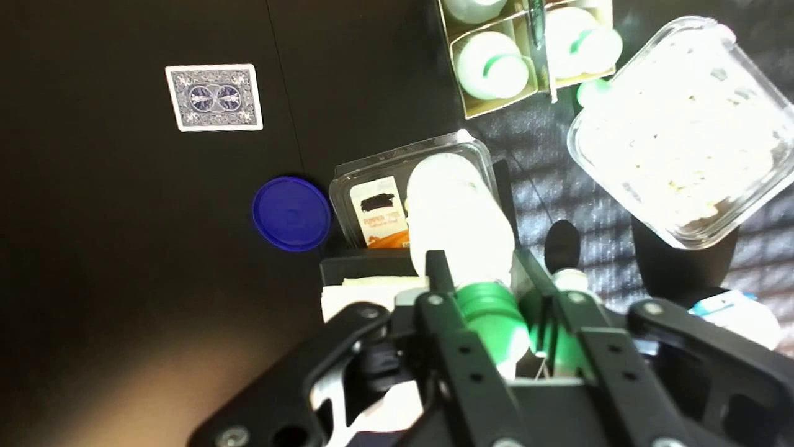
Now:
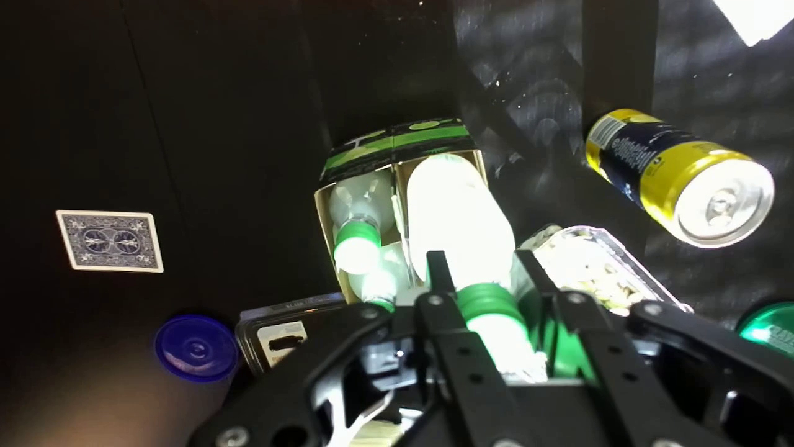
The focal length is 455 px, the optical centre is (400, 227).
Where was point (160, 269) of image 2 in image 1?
[259, 126]
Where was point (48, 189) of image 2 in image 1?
[158, 44]
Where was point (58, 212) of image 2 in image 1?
[167, 69]
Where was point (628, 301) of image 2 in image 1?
[741, 112]
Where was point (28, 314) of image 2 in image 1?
[135, 183]
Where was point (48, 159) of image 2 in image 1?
[159, 11]
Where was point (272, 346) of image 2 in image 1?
[363, 207]
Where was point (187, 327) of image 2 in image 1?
[283, 190]
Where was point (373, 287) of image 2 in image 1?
[497, 50]
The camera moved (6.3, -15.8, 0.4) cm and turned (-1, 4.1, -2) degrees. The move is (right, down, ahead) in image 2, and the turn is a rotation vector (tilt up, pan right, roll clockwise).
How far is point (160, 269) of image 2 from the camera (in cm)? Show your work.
Match in image 1: (259, 126)
Lens distortion: small
With the camera's turn undone = (259, 126) rotated by (1, -4.1, 2) degrees = (226, 109)
Parallax in y = 109 - 269 = -160 px
Pixels from centre = 109 - 227 = -118 px
Depth = (focal length * move down - pixels from centre * move ahead) / parallax = (455 * (-15.8) - (-118) * 0.4) / (-160) = (-7189 - (-47.2)) / (-160) = -7141.8 / (-160) = 44.6 cm
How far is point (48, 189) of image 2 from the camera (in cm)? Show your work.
Match in image 1: (158, 44)
Lens distortion: small
With the camera's turn undone = (158, 44) rotated by (1, -4.1, 2) degrees = (120, 17)
Parallax in y = 17 - 189 = -172 px
Pixels from centre = 17 - 227 = -210 px
Depth = (focal length * move down - pixels from centre * move ahead) / parallax = (455 * (-15.8) - (-210) * 0.4) / (-172) = (-7189 - (-84)) / (-172) = -7105 / (-172) = 41.3 cm
